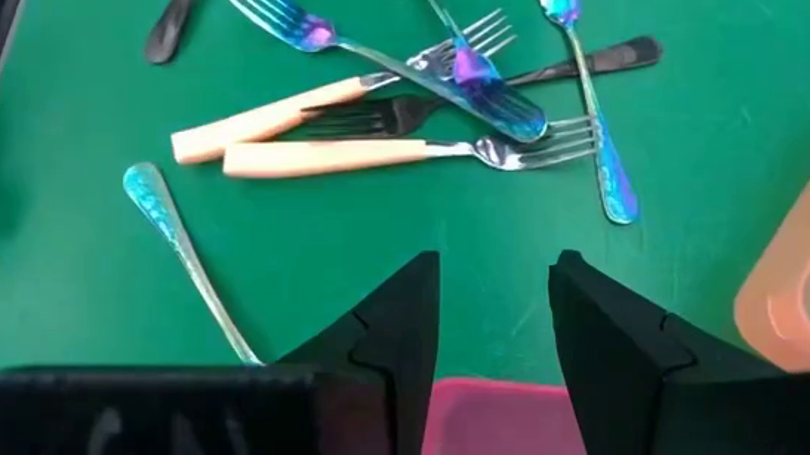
After a 30 centimeters push forward along its pointing axis, is the end effector still shy of the black fork?
Nope

Measure how far the black fork sits above or below the gripper's centerline in the wrist view. A rough figure will do.
About 3 centimeters up.

